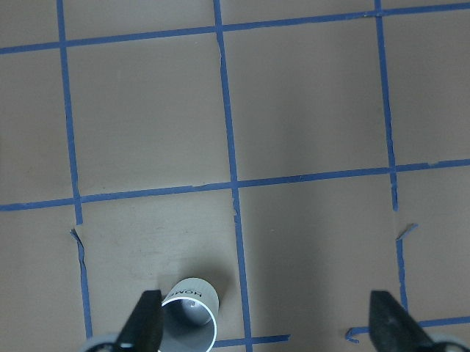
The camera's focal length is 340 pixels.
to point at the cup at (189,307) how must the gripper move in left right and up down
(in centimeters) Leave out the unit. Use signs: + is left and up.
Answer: 8.6, -17.8
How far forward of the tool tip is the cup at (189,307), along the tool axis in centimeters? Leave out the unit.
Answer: 33.4
